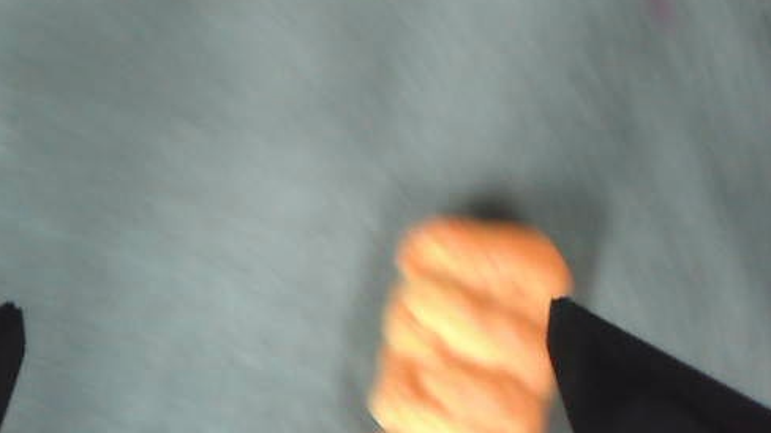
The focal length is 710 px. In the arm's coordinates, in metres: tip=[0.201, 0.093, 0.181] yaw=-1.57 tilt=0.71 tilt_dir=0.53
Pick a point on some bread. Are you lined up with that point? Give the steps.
Bread: pixel (470, 368)
Going straight down, the gripper lands at: (437, 323)
Gap right in the image ≈ 0.010 m
Gap up in the image ≈ -0.014 m
Image right, in the arm's axes = (cos(yaw), sin(yaw)) = (cos(-1.57), sin(-1.57)) = (0.001, -1.000)
Image up, in the arm's axes = (-sin(yaw), cos(yaw)) = (1.000, 0.001)
Move = gap right · image right + gap up · image up = 0.010 · (0.001, -1.000) + (-0.014) · (1.000, 0.001) = (-0.014, -0.010) m
Target = tip + move = (0.201, 0.093) + (-0.014, -0.010) = (0.187, 0.083) m
Length of the move = √((-0.014)² + (-0.010)²) = 0.017 m
Lined up (within 0.02 m)? 0.017 < 0.02, so yes
